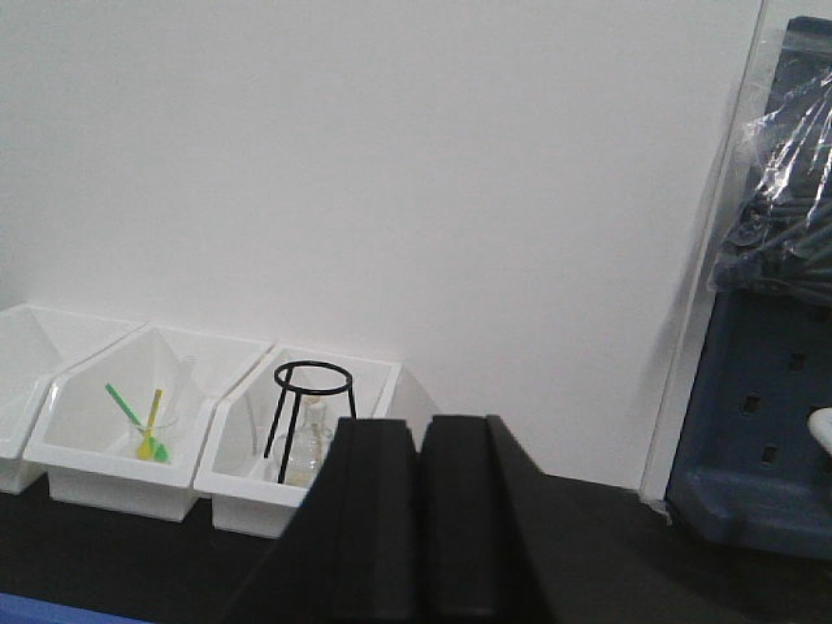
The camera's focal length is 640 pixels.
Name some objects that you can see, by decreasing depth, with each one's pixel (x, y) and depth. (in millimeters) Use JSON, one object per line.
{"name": "blue plastic object", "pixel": [749, 469], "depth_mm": 751}
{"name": "yellow plastic spoon", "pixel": [144, 450], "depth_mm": 675}
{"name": "clear glass bottle", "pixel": [311, 441], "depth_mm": 662}
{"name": "white plastic bin", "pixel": [86, 445], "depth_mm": 655}
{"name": "white plastic bin", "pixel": [233, 471], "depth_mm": 643}
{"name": "clear plastic bag", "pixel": [778, 241], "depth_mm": 624}

